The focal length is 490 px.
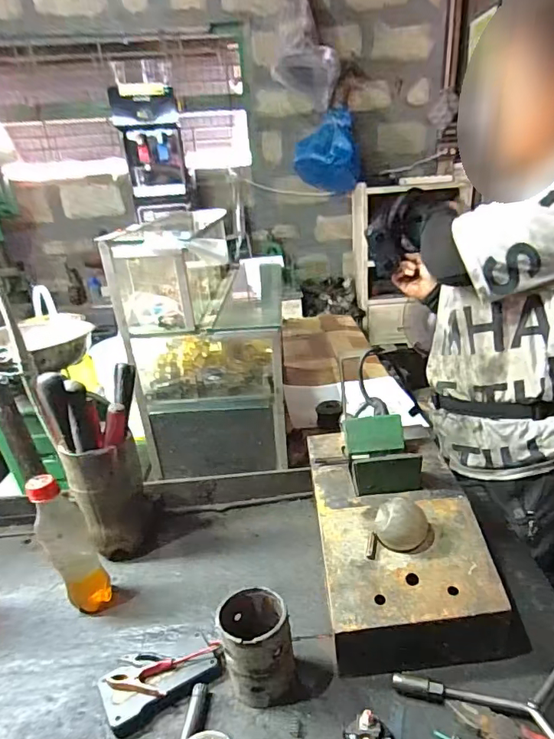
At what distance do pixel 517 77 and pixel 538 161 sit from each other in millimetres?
141

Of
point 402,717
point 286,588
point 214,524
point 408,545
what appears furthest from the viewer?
point 214,524

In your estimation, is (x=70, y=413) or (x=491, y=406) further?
(x=491, y=406)

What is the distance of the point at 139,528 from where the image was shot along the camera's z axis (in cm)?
68.9

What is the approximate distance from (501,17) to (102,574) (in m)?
1.12

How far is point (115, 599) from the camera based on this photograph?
0.62m

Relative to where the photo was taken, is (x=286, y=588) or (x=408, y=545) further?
(x=286, y=588)

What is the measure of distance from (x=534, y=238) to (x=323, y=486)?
1.681 ft

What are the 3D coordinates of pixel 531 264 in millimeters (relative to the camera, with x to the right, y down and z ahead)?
(408, -152, 795)

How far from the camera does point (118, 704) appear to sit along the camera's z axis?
1.460ft

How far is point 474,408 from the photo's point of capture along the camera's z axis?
3.054 ft

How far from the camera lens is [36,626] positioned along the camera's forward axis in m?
0.59

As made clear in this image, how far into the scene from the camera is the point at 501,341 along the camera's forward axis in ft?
2.88

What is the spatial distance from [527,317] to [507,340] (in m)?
0.05

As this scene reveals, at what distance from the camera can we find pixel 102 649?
54.0 cm

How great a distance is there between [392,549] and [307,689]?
17.4 centimetres

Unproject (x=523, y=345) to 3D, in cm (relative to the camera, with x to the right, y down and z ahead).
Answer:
(44.1, -3.0, 86.0)

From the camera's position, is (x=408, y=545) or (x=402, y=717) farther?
(x=408, y=545)

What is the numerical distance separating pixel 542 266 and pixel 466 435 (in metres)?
0.33

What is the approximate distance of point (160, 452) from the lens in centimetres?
82.8

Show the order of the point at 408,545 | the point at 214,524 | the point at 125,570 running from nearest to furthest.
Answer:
the point at 408,545 → the point at 125,570 → the point at 214,524

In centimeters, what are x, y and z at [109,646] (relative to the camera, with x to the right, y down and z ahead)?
(-20.1, 33.7, 54.2)

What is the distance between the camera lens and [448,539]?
1.643 feet
